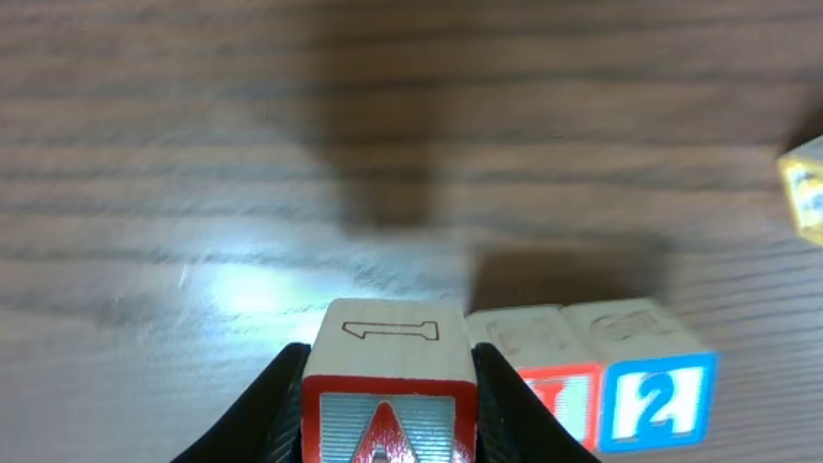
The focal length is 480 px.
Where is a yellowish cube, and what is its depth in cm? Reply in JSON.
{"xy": [813, 164], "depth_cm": 12.9}
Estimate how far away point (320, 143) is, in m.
0.133
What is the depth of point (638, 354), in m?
0.125
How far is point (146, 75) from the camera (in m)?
0.126
